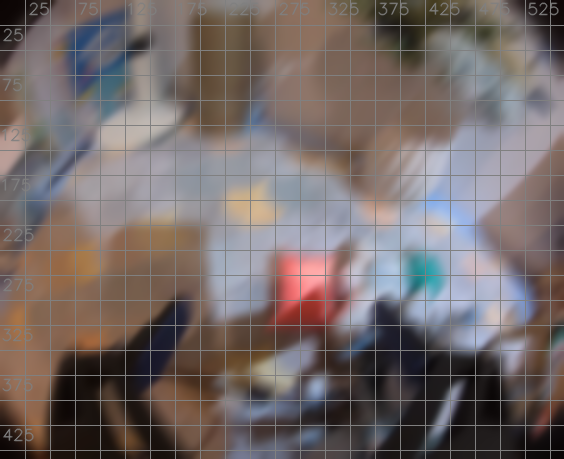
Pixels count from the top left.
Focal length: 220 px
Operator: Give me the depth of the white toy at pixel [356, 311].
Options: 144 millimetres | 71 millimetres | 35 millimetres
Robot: 144 millimetres
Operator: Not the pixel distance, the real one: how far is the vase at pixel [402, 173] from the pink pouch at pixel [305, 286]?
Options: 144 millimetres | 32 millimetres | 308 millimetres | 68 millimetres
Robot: 144 millimetres
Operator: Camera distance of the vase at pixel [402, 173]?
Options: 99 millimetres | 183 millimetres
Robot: 183 millimetres
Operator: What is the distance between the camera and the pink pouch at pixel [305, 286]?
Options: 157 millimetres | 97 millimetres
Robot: 157 millimetres
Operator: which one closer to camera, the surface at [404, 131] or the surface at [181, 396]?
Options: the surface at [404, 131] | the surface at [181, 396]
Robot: the surface at [181, 396]
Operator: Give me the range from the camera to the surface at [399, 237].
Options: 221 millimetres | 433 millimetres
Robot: 221 millimetres
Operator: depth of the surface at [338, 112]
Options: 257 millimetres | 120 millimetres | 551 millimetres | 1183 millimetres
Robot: 257 millimetres
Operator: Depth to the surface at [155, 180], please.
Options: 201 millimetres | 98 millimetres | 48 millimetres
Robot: 201 millimetres
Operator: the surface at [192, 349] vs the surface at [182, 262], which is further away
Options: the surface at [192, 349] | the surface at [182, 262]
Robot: the surface at [182, 262]
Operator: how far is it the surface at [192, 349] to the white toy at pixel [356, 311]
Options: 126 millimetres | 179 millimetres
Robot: 126 millimetres
